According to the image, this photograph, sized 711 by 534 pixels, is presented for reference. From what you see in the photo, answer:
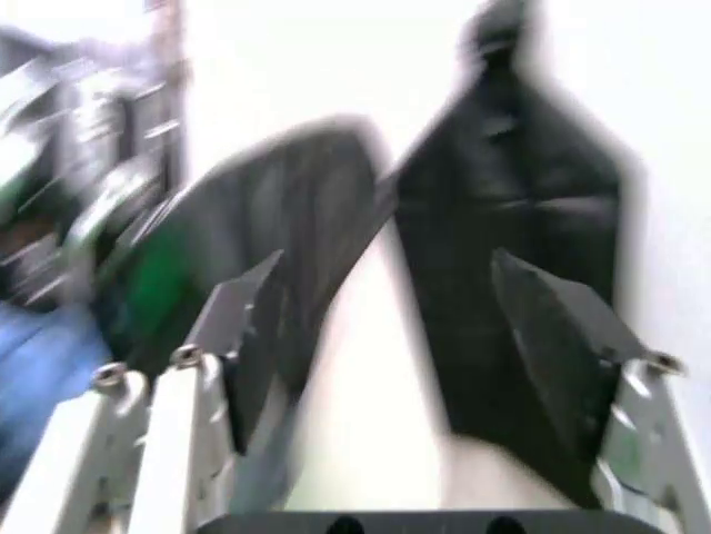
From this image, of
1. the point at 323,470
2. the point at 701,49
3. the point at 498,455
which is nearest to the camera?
the point at 701,49

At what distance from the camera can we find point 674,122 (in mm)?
344

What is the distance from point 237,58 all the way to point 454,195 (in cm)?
56.7

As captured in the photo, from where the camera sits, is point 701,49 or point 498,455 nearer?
point 701,49

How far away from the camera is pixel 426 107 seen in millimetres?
509

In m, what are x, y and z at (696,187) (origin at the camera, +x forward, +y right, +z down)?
(0.335, 0.325, -0.058)

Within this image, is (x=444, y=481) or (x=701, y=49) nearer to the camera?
(x=701, y=49)

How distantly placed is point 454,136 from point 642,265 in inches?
9.00

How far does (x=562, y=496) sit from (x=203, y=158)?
849 mm

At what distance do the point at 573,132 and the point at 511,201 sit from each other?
83 millimetres

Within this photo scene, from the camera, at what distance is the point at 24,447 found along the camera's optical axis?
2.138ft

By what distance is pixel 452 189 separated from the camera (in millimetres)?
462

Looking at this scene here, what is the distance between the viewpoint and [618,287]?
0.33 m

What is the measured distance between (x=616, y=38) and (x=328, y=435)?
0.58 m

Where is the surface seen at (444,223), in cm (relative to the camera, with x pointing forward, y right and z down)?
(46.6, 12.2, -4.6)

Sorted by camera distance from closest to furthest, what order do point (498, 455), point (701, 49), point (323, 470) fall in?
1. point (701, 49)
2. point (498, 455)
3. point (323, 470)

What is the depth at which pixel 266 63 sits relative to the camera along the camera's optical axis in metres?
0.72

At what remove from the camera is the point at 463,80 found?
475mm

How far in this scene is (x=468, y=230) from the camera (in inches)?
17.73

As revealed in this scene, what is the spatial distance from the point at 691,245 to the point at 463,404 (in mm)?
266

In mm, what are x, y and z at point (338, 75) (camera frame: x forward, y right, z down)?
(607, -21, -246)

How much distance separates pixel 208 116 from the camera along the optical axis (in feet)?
2.80
